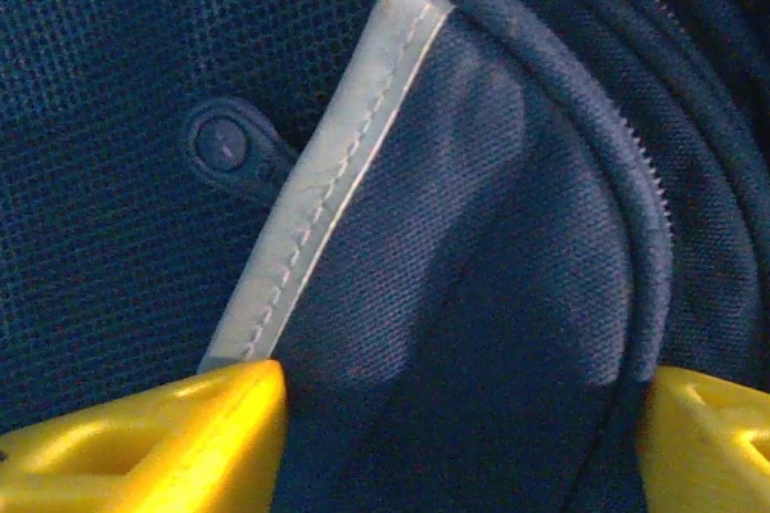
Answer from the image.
[request] which way to nudge the arm for the bag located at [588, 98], left or right
[reply] Right
[request] Homework: given the wrist camera view, must the robot's hand move up or down to point directly at the bag?
[reply] Up
